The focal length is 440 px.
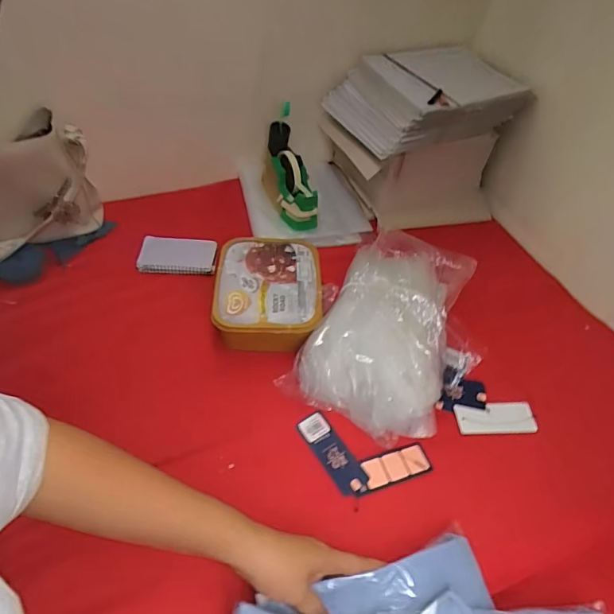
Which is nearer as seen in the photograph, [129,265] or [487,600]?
[487,600]

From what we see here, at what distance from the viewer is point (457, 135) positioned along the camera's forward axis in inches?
33.77

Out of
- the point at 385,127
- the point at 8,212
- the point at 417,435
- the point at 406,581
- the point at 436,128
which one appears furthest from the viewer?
the point at 385,127

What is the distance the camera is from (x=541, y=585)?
0.541 meters

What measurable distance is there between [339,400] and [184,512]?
0.288 meters

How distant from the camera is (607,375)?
757mm

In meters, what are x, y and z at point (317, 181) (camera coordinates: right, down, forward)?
(0.029, -0.339, 1.199)

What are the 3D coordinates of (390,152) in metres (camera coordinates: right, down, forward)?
(0.153, -0.284, 0.814)

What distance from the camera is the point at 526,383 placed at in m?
0.717

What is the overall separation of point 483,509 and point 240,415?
35.4 cm

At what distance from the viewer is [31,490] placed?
370 millimetres

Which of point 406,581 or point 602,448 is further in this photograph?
point 602,448

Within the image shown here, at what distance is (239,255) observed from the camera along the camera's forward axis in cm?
76.5

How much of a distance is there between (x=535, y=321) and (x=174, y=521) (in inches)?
26.03

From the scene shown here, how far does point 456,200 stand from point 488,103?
0.214m

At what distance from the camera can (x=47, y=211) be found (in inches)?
29.39

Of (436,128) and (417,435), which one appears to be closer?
(417,435)

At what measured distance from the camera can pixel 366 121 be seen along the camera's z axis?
94.6cm

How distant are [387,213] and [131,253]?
53.4cm

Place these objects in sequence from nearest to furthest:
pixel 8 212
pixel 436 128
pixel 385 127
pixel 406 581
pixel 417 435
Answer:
pixel 406 581, pixel 417 435, pixel 8 212, pixel 436 128, pixel 385 127

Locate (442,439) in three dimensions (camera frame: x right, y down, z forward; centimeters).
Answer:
(19.7, 19.2, 64.3)

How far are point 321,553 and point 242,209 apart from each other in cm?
70.3

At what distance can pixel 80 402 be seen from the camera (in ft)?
2.129
